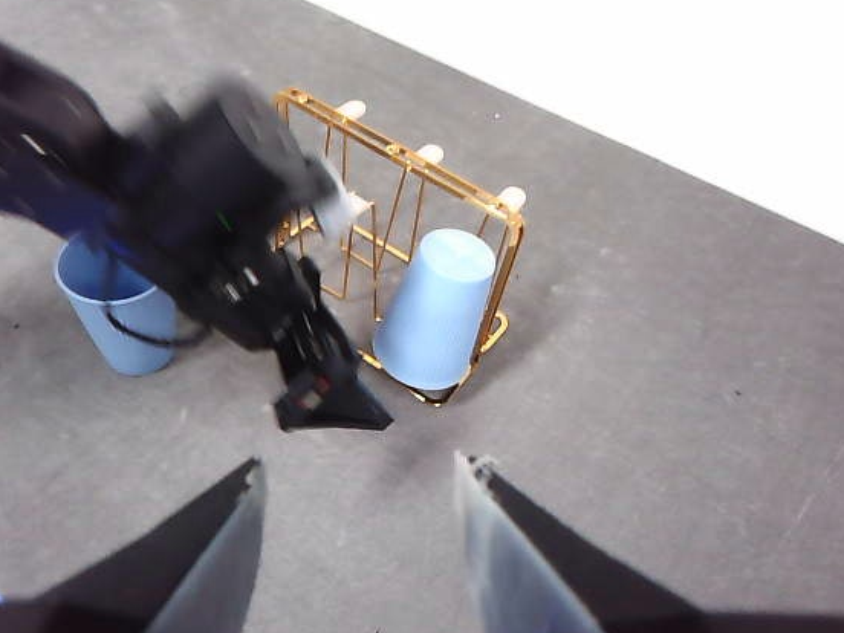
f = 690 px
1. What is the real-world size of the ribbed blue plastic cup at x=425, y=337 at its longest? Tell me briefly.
close to 5.0 inches
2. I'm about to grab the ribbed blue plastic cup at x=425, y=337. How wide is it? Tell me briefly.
2.6 inches, roughly.
